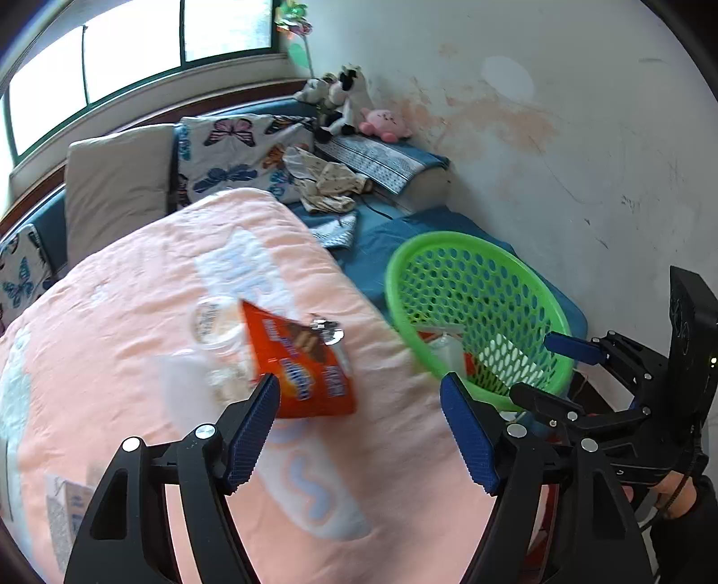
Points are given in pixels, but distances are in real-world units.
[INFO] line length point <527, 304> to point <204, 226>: 52.8 cm.
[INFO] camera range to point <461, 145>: 84.5 cm.
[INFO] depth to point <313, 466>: 19.5 cm.
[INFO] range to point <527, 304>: 37.4 cm.
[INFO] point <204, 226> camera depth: 38.4 cm.
